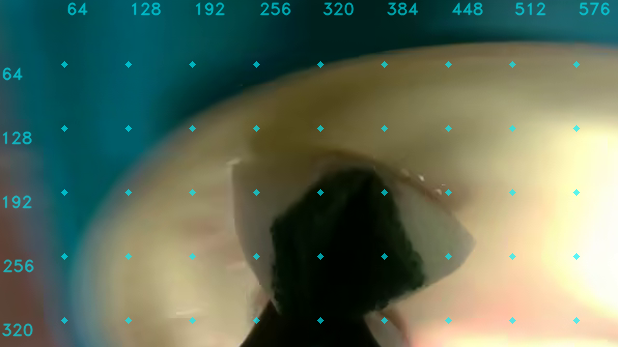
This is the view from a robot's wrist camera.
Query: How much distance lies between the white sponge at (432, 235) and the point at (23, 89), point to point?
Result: 0.116 meters
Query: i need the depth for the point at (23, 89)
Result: 0.090 meters
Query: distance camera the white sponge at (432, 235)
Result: 0.088 meters
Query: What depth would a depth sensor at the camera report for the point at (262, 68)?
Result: 0.077 meters
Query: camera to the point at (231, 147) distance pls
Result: 0.090 meters
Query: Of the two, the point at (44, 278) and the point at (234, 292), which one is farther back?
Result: The point at (44, 278)
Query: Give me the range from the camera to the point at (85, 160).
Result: 0.097 meters
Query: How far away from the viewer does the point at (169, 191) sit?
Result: 0.098 meters
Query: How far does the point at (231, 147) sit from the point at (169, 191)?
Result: 0.024 meters
